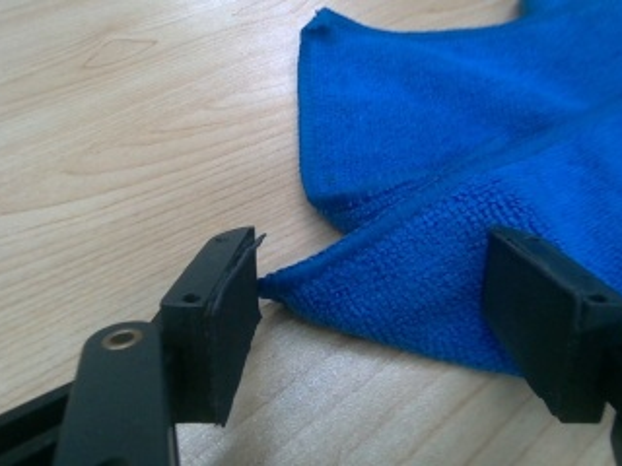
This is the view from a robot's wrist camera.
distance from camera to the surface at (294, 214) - 135 mm
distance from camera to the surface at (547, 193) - 108 mm
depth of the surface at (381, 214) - 103 mm
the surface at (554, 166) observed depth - 118 mm
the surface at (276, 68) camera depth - 174 mm
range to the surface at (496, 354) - 95 mm
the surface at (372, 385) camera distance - 107 mm
